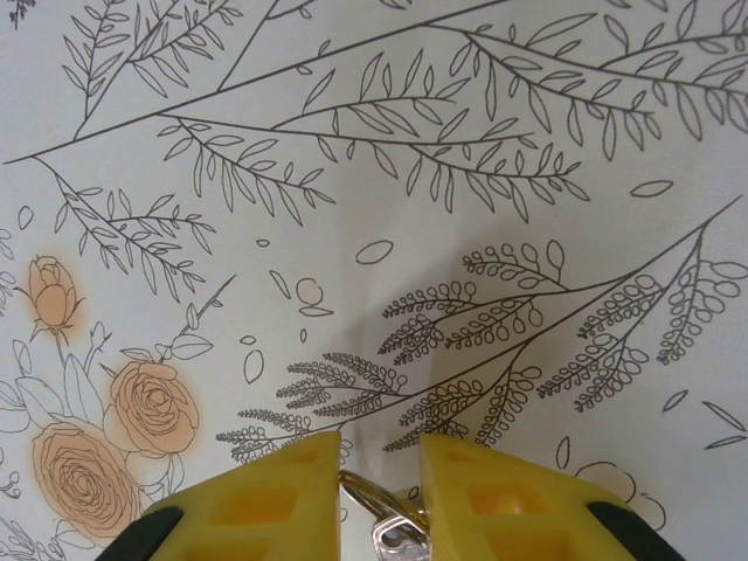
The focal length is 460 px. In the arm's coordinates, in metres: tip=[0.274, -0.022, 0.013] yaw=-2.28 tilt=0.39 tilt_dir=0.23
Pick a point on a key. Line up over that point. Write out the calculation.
Key: at (395, 535)
Going straight down, the gripper lands at: (388, 445)
Error right in the image ~ 0.002 m
Error up in the image ~ -0.022 m
Image right, in the arm's axes = (cos(yaw), sin(yaw)) = (cos(-2.28), sin(-2.28)) = (-0.651, -0.759)
Image up, in the arm's axes = (-sin(yaw), cos(yaw)) = (0.759, -0.651)
Move = error right * image right + error up * image up = 0.002 * (-0.651, -0.759) + (-0.022) * (0.759, -0.651) = (-0.018, 0.013) m
Goal = tip + move = (0.274, -0.022) + (-0.018, 0.013) = (0.256, -0.009) m
Length of the move = sqrt((-0.018)**2 + 0.013**2) = 0.022 m
Already lined up (within 0.02 m)? 0.022 >= 0.02, so no
